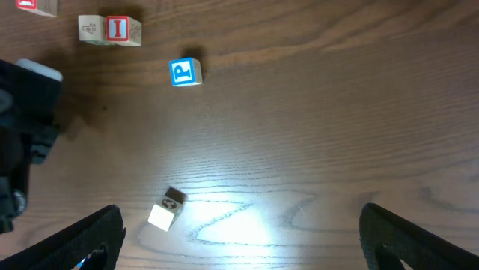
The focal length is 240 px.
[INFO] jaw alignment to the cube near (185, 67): left 63 millimetres, then up 23 millimetres
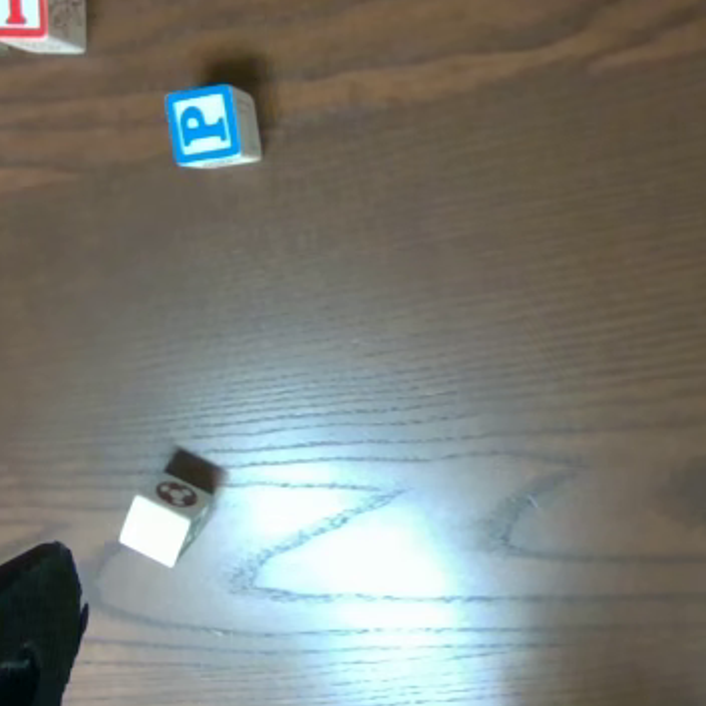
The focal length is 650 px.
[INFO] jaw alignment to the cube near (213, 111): left 74 millimetres, then up 50 millimetres
